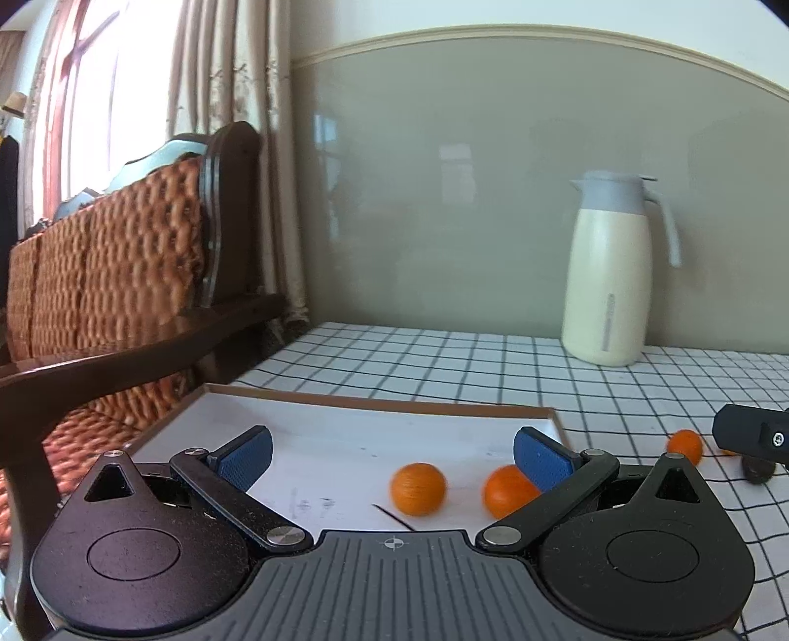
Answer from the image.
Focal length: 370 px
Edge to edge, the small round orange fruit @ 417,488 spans 3.8 cm.
